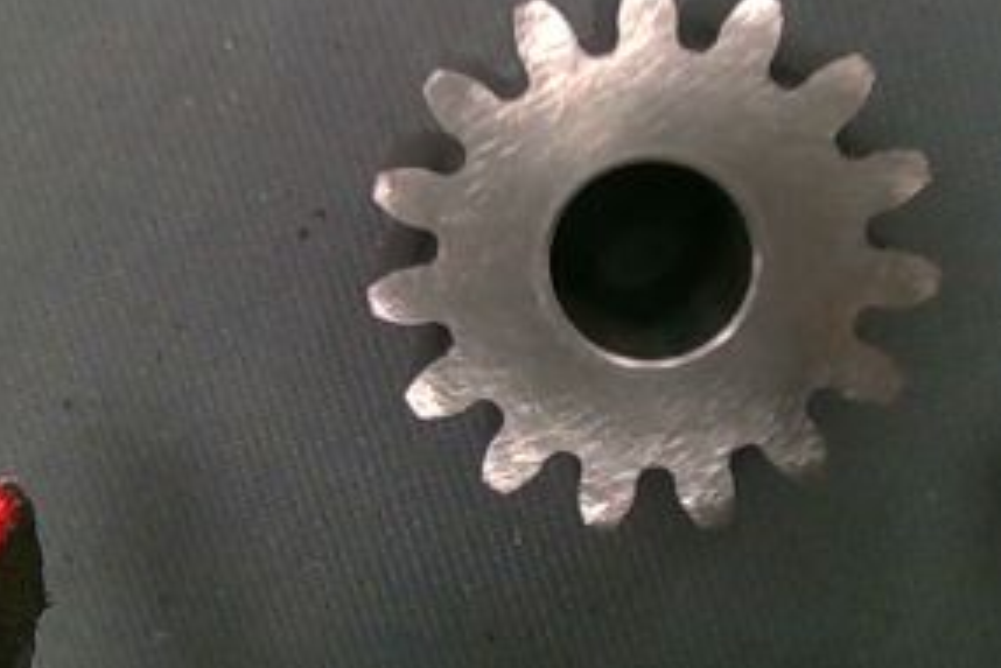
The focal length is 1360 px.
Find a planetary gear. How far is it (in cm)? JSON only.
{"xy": [652, 278], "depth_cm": 12.4}
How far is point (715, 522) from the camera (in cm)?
10.5
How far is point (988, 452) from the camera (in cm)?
12.8
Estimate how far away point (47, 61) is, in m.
0.12
